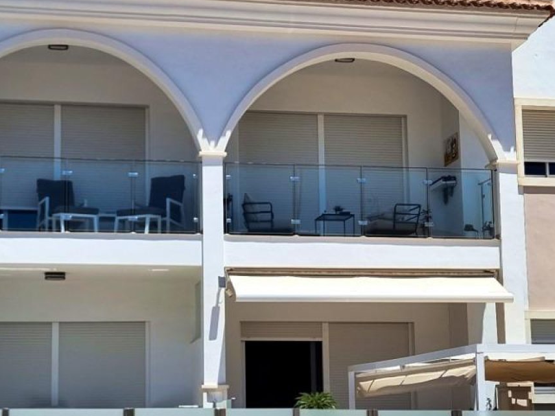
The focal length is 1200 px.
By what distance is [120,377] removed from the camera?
1920 centimetres

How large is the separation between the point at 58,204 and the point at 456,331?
698 centimetres

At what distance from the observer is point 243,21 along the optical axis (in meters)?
17.9

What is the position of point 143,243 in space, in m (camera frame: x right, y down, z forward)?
(-1.94, 0.52, 17.38)

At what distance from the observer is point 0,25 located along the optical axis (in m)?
17.3

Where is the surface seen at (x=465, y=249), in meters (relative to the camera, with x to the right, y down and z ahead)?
(2.86, 0.63, 18.54)

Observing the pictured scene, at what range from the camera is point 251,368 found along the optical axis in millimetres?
19753

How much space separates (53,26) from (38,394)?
5.87 m

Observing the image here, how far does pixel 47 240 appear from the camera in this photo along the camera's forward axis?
17107 millimetres

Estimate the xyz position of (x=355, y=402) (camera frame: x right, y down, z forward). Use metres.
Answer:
(1.23, 3.09, 19.09)

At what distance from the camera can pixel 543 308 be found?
1921 centimetres

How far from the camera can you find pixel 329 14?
18.2m

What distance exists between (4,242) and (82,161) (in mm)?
1742

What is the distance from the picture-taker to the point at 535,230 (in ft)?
64.1

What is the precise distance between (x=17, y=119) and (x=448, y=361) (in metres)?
8.52

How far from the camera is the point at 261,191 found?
18.9 meters

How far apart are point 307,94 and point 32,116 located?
463cm

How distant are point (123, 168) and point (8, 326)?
325cm

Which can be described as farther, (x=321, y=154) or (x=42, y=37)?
(x=321, y=154)
